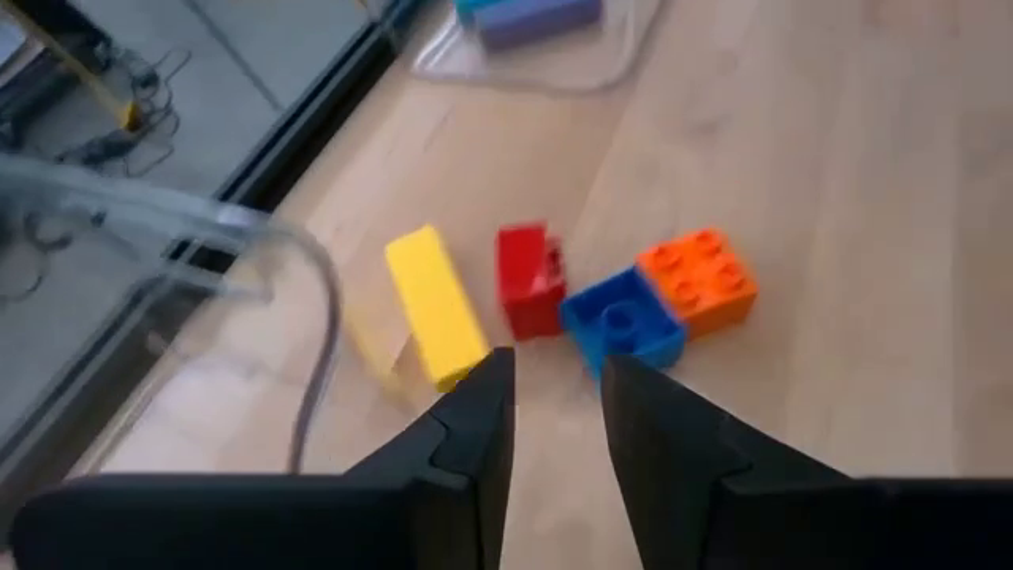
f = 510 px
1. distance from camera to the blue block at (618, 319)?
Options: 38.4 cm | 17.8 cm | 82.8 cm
17.8 cm
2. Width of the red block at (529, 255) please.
2.4 cm.
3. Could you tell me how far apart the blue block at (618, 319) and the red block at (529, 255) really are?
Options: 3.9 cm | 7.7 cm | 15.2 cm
3.9 cm
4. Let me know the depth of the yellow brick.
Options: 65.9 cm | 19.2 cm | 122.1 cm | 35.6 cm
19.2 cm
